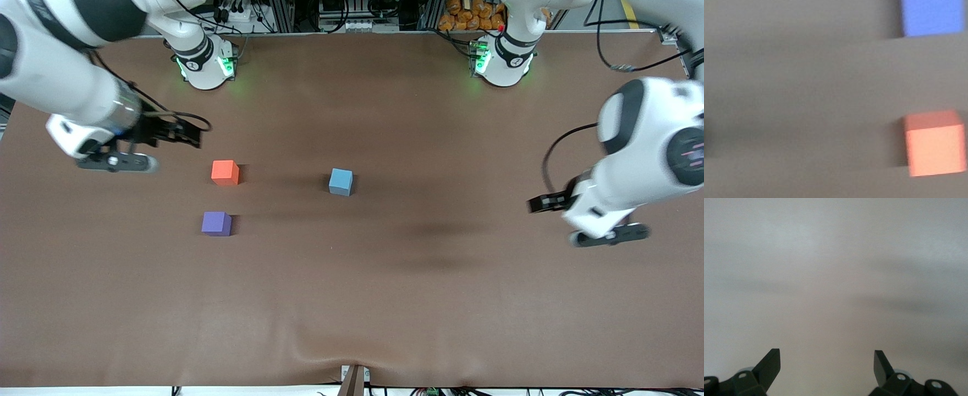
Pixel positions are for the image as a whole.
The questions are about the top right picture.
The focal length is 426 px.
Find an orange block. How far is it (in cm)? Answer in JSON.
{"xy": [934, 142], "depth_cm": 49.6}
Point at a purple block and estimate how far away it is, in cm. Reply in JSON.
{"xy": [932, 4], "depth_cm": 44.5}
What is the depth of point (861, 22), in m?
0.51
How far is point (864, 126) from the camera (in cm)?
55.6
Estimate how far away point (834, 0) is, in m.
0.50
